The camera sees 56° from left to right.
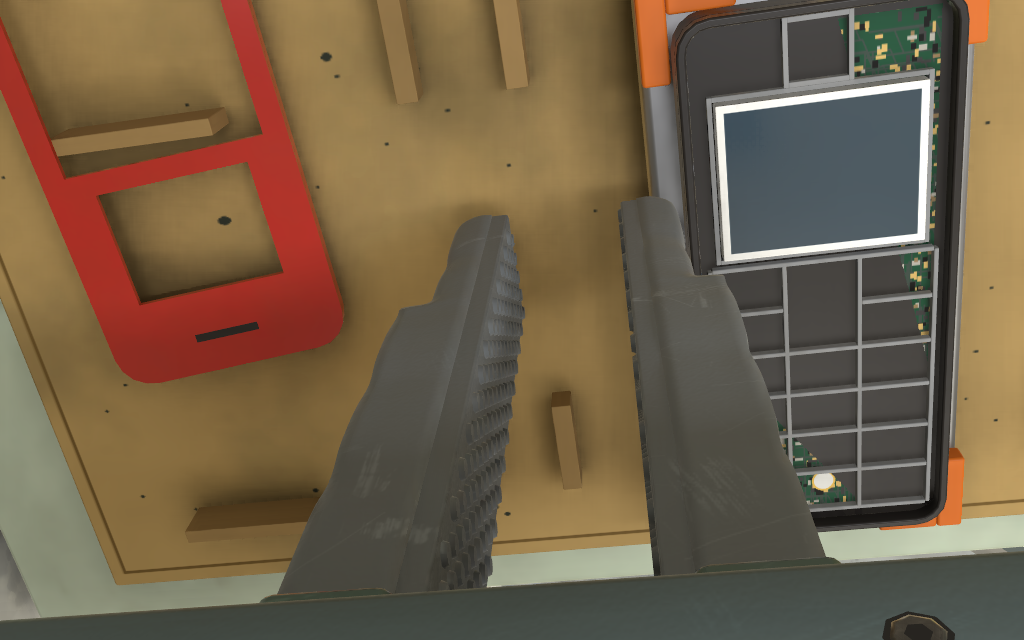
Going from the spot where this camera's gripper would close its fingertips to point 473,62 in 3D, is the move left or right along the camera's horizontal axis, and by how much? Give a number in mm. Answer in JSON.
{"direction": "left", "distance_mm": 21}

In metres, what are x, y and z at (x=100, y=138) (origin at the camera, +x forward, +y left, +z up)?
(0.223, 0.095, 0.042)

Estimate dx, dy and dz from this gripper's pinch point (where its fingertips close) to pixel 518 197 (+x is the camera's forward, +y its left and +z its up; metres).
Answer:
(0.027, 0.011, 0.017)

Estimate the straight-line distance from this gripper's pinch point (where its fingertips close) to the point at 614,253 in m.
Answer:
0.035

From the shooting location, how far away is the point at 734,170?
200 mm

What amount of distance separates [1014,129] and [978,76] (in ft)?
0.052

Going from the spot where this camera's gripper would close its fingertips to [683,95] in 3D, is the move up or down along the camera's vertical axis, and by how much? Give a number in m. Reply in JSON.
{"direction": "up", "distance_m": 0.032}

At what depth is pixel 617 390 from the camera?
25.6 centimetres

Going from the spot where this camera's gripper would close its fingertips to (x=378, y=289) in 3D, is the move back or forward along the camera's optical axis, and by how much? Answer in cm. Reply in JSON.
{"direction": "forward", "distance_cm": 4.0}

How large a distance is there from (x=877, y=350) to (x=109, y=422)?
204 mm

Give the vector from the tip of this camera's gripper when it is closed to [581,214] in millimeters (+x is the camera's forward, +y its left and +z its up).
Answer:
(28, -4, 13)

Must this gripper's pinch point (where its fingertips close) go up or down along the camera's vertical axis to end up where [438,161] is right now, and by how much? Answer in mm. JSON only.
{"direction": "up", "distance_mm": 25}

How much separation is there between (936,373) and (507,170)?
110 mm

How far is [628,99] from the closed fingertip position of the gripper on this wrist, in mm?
43

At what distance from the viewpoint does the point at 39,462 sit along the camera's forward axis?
0.283m

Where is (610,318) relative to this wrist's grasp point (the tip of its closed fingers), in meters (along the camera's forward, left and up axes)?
(0.039, -0.013, -0.013)

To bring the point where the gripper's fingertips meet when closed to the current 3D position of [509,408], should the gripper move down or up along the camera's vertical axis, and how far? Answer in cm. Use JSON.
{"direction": "down", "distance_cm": 2.9}

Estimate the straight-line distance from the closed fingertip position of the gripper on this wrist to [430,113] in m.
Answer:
0.052

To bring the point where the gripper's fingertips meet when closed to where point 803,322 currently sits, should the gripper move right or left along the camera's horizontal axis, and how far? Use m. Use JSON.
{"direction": "right", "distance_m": 0.053}

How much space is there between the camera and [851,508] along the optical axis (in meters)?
0.236
